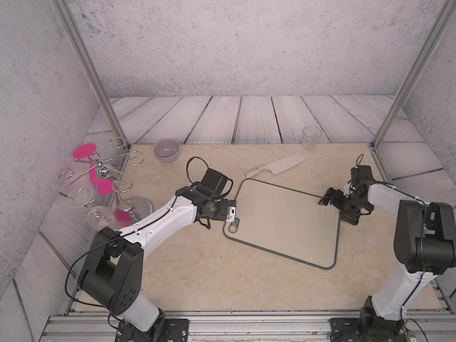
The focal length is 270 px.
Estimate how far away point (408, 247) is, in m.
0.51
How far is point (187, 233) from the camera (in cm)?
94.9
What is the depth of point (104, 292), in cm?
44.7
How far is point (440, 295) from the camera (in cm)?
83.0
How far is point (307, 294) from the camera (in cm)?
82.2
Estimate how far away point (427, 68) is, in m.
0.94
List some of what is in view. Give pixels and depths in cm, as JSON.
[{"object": "white cleaver knife", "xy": [275, 167], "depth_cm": 115.1}, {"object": "metal glass holder stand", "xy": [106, 164], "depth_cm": 78.3}, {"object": "clear plastic cup", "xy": [311, 133], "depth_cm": 122.1}, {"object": "aluminium front rail", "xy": [210, 333], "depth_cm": 75.7}, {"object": "small purple bowl", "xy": [166, 150], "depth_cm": 117.9}]
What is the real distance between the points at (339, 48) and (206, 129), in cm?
62.0
